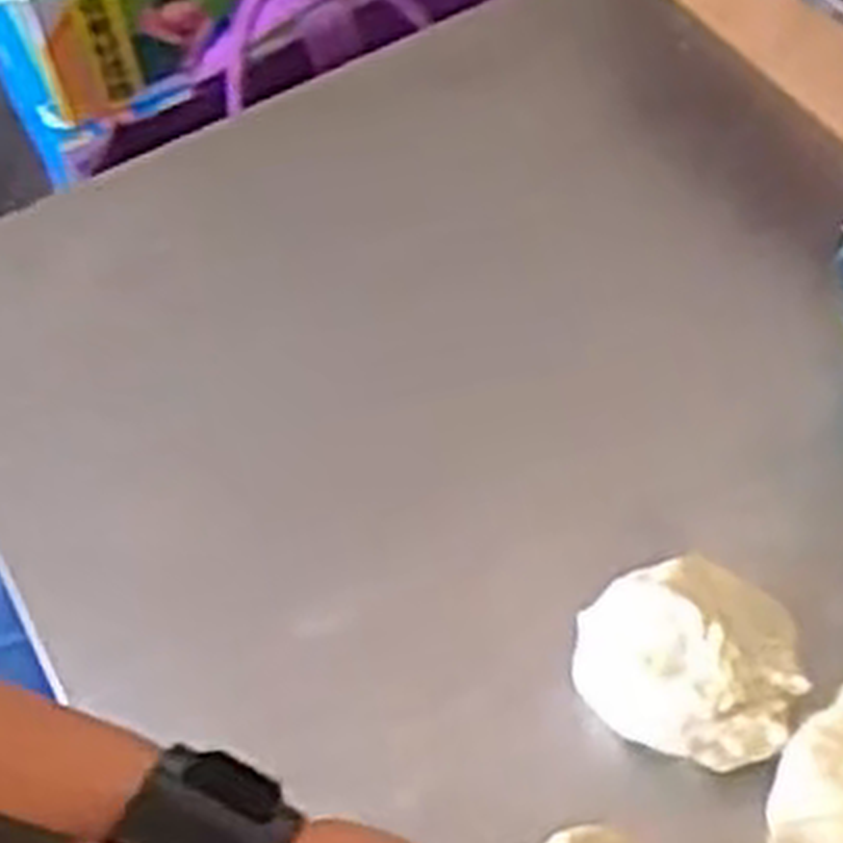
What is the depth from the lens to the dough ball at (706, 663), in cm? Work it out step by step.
Edges: (571, 678), (809, 678)
True size across the line of sight ~ 8.0 cm
Size in pixels = 809 - 571 = 238 px
Focal length ~ 1650 px
Distance = focal length * true size / size in pixels = 1650 * 8.0 / 238 = 55.5 cm
